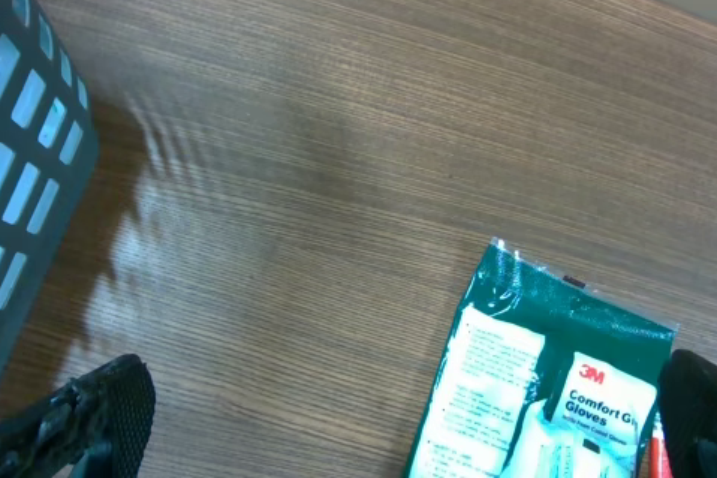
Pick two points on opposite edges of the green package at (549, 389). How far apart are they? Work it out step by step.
Actual size ≈ 13.3 cm
Edges: (443, 355), (651, 422)
Apparent size = √((651 − 443)² + (422 − 355)²) = 219 px
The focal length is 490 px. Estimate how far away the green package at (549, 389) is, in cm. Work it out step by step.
Depth = focal length × actual size / apparent size = 490 × 13.3 / 219 = 29.8 cm
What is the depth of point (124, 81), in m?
0.31
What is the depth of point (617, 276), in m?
0.33
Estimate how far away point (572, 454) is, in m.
0.28
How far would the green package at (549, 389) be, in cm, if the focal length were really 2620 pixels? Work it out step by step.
Depth = focal length × actual size / apparent size = 2620 × 13.3 / 219 = 159.1 cm
